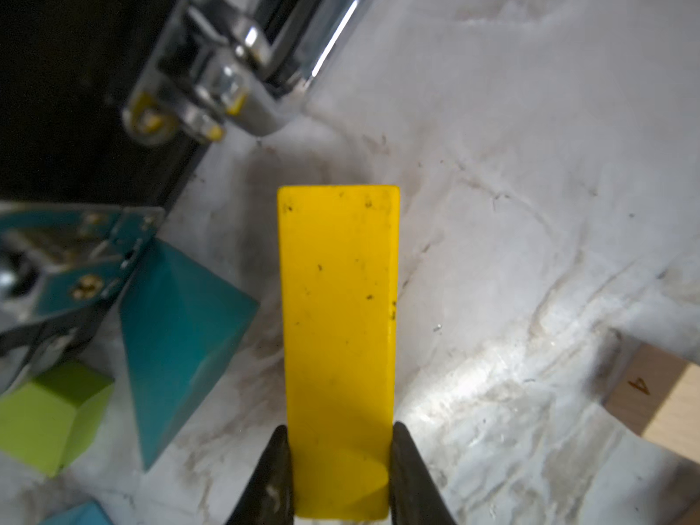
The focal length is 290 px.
Question: Is pixel [452, 372] nearer the camera than pixel [9, 176], or is it the reverse? Use a full sentence.
Answer: In the depth comparison of pixel [452, 372] and pixel [9, 176], the closer one is pixel [9, 176].

Question: Is pixel [297, 237] nearer the camera than pixel [435, 443], or is it the reverse? Use a full sentence.
Answer: In the depth comparison of pixel [297, 237] and pixel [435, 443], the closer one is pixel [297, 237].

Question: Is pixel [542, 47] nearer the camera than pixel [16, 353], or is it the reverse? Use a full sentence.
Answer: In the depth comparison of pixel [542, 47] and pixel [16, 353], the closer one is pixel [16, 353].

Question: Tell me if pixel [358, 84] is beyond 20 centimeters from the camera. Reply YES or NO.
Answer: NO

Question: how far is it pixel [452, 372] to pixel [435, 443]
Report lengths in centimetres. Use a full sentence.
Answer: As the crow flies, pixel [452, 372] to pixel [435, 443] is 2.6 centimeters.

Question: Estimate how far pixel [16, 353] lies from pixel [358, 84] in the physical scene. Report lengths in centimetres. Use a full sentence.
Answer: Going straight from pixel [358, 84] to pixel [16, 353] covers 10.5 centimeters.

